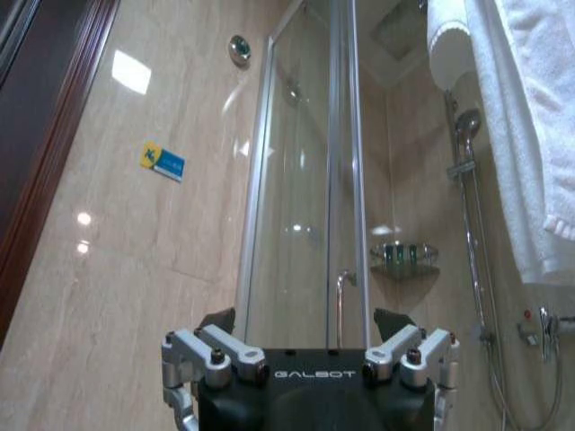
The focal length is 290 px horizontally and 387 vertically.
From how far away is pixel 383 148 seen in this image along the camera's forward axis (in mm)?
1677

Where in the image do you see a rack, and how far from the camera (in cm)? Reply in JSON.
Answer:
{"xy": [405, 260], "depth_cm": 133.9}

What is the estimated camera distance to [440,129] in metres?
1.440

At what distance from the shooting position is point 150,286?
783 mm

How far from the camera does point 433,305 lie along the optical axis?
127.8 cm

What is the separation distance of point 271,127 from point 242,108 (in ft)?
0.425

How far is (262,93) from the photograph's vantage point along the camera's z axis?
1.169 m

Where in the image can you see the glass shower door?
[305,179]

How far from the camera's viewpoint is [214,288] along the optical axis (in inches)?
34.93

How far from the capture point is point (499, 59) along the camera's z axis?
52.9 cm

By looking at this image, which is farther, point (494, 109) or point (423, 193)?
point (423, 193)

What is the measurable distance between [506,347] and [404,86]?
1.150m

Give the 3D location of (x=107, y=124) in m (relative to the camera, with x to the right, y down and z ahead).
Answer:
(-0.511, -0.199, 0.812)

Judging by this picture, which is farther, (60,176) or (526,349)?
(526,349)

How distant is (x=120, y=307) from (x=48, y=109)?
0.416 meters

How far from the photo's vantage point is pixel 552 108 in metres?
0.434

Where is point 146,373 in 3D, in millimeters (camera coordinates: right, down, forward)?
(-361, 292, 731)

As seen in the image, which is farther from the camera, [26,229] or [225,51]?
[225,51]

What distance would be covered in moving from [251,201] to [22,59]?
0.704 m
